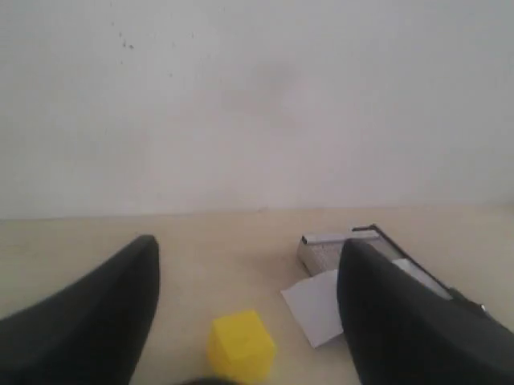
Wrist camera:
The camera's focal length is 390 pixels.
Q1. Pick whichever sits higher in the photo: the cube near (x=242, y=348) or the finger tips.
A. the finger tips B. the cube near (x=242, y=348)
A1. A.

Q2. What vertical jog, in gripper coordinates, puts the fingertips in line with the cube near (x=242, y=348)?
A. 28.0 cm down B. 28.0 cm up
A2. A.

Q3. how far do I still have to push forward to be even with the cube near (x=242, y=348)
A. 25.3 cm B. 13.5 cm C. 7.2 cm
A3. A.

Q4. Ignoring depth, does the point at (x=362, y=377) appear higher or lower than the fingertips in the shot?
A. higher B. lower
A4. B.

